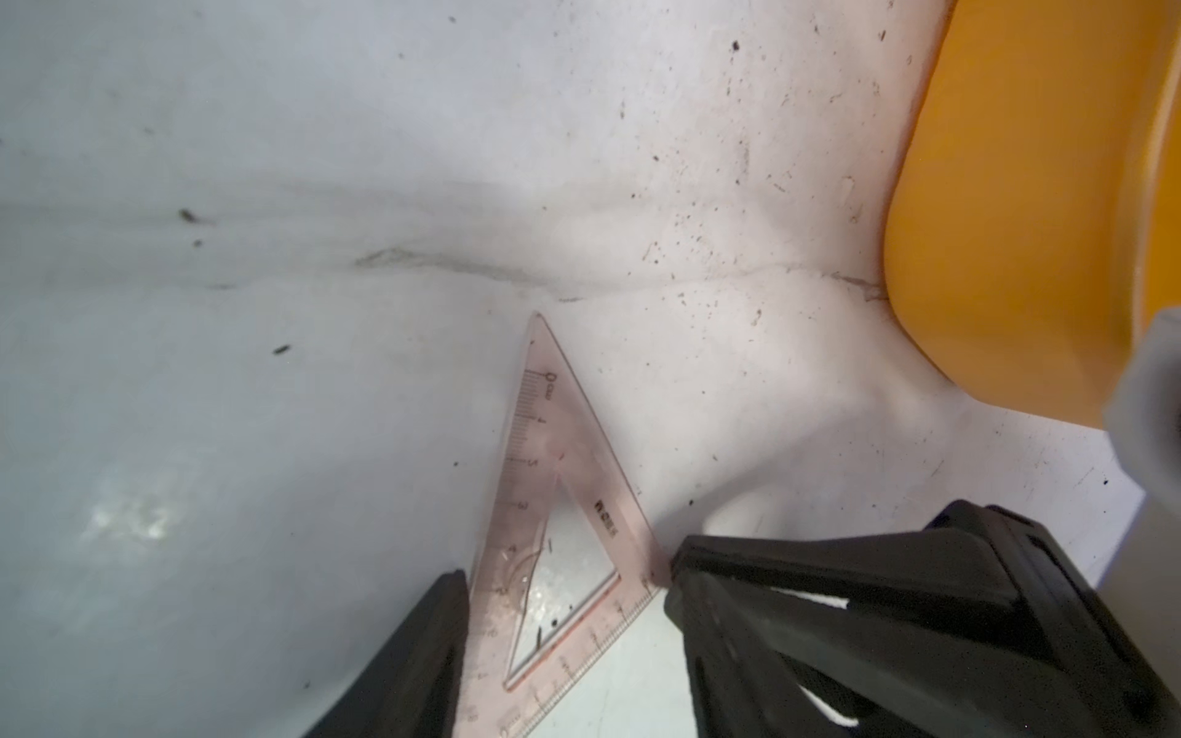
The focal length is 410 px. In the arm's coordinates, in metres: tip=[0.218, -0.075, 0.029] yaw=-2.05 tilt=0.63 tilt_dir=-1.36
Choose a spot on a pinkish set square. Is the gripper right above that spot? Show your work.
Pinkish set square: at (574, 473)
Going straight down, the gripper lands at: (550, 561)
Error right in the picture ≈ 0.008 m
Error up in the picture ≈ 0.022 m
Picture right, in the arm's axes = (cos(yaw), sin(yaw)) = (cos(-2.05), sin(-2.05)) = (-0.461, -0.887)
Picture up, in the arm's axes = (-sin(yaw), cos(yaw)) = (0.887, -0.461)
Move = error right × picture right + error up × picture up = 0.008 × (-0.461, -0.887) + 0.022 × (0.887, -0.461) = (0.016, -0.017) m
Goal = tip + move = (0.218, -0.075) + (0.016, -0.017) = (0.234, -0.092) m
Distance to move = √(0.016² + (-0.017)²) = 0.023 m
Lined up (within 0.02 m)? 0.023 ≥ 0.02, so no
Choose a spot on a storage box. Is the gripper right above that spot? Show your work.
Storage box: at (996, 224)
Going straight down, the gripper lands at: (550, 561)
Error right in the picture ≈ 0.141 m
Error up in the picture ≈ 0.089 m
Picture right, in the arm's axes = (cos(yaw), sin(yaw)) = (cos(-2.05), sin(-2.05)) = (-0.461, -0.887)
Picture up, in the arm's axes = (-sin(yaw), cos(yaw)) = (0.887, -0.461)
Move = error right × picture right + error up × picture up = 0.141 × (-0.461, -0.887) + 0.089 × (0.887, -0.461) = (0.014, -0.166) m
Goal = tip + move = (0.218, -0.075) + (0.014, -0.166) = (0.232, -0.241) m
Distance to move = √(0.014² + (-0.166)²) = 0.167 m
Lined up (within 0.02 m)? 0.167 ≥ 0.02, so no
